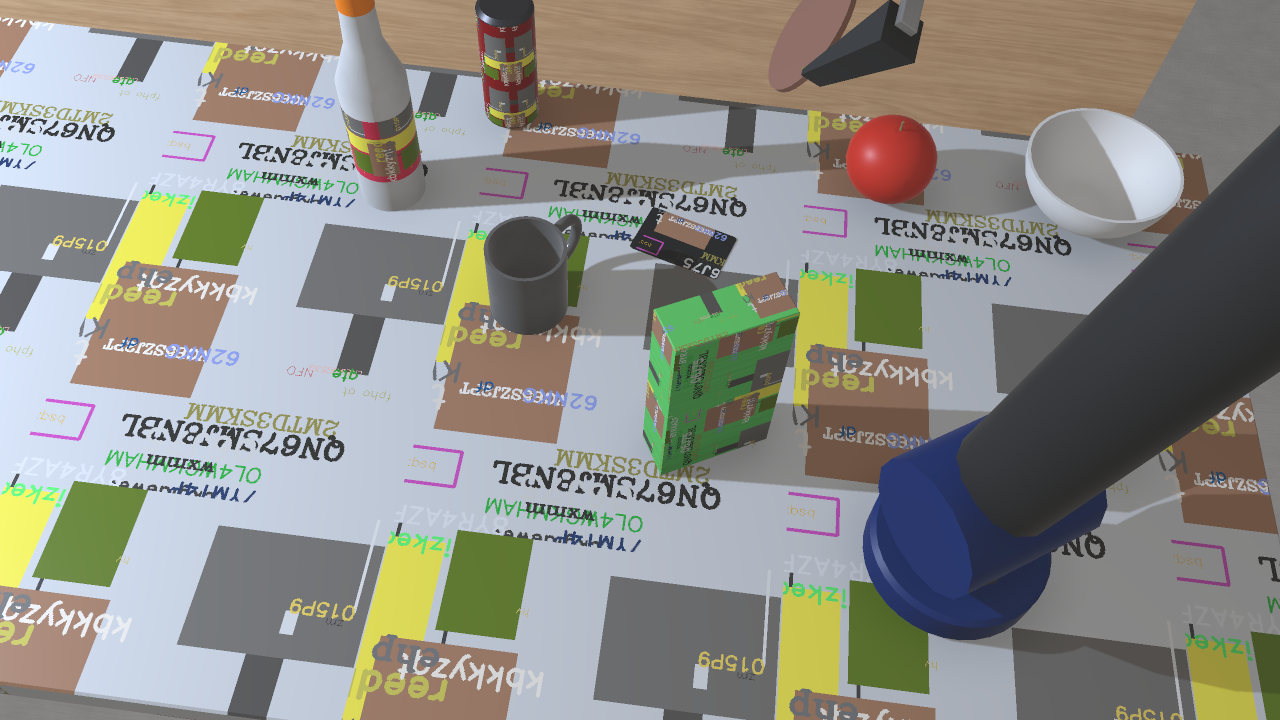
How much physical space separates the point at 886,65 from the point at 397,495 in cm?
49.3

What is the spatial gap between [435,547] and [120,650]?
234 millimetres

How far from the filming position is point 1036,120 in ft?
4.571

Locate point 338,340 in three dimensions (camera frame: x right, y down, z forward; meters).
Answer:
(-0.259, -0.017, 0.982)

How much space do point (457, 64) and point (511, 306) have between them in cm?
58.4

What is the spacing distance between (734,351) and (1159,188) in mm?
523

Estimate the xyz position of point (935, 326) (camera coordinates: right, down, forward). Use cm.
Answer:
(26.2, -3.0, 101.5)

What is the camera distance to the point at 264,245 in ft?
3.394

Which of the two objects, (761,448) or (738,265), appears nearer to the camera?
(761,448)

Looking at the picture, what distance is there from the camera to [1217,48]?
7.955ft

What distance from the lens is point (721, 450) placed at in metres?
0.929

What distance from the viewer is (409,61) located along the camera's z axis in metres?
1.436

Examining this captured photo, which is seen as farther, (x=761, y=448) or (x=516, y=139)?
(x=516, y=139)

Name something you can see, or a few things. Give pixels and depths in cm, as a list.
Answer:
- mug (530, 258): 100.9 cm
- bowl (1101, 173): 111.2 cm

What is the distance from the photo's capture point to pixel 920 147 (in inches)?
40.76

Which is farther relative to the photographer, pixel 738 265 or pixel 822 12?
pixel 738 265

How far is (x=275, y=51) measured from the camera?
117.2 cm

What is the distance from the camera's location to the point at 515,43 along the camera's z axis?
3.391 ft
